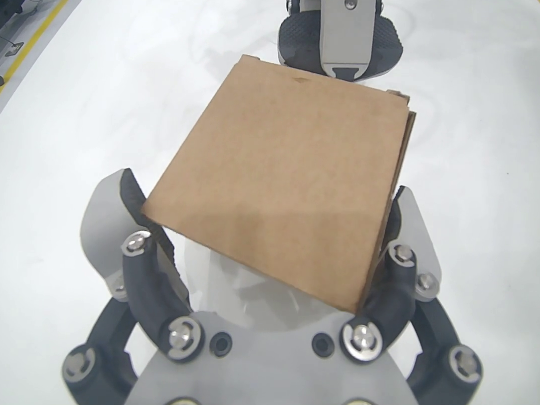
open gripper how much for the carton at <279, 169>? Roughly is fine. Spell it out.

Nine centimetres

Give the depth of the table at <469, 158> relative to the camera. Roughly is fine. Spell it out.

Seventeen centimetres

